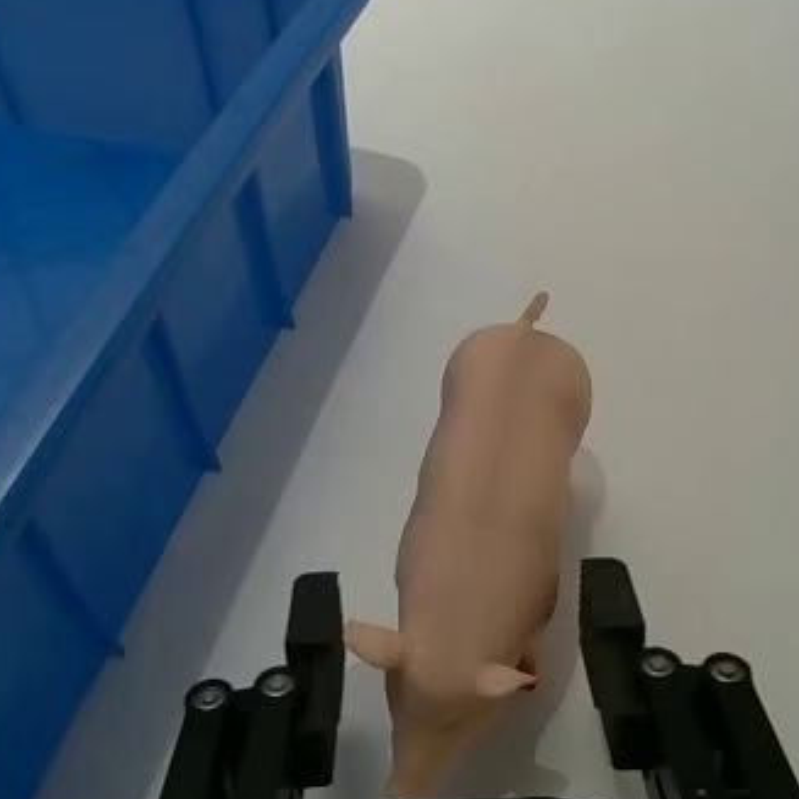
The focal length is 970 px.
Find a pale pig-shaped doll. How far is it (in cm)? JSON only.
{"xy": [485, 482], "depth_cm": 16.7}
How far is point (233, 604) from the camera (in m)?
0.203
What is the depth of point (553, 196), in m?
0.289
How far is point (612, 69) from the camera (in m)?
0.334
